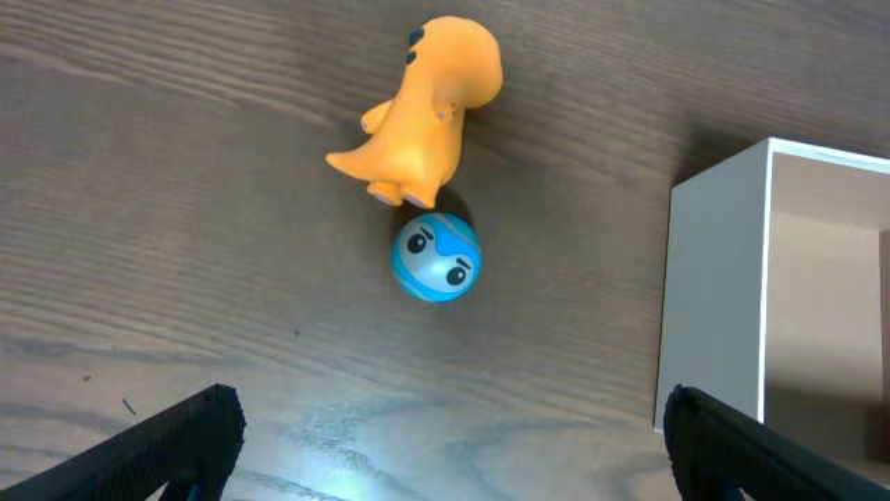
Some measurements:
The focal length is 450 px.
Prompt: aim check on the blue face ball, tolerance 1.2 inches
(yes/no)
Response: no

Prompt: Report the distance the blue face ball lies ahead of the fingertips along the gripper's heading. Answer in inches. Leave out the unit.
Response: 6.8

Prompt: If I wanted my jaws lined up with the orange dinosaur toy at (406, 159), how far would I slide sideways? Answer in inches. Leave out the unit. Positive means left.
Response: 1.0

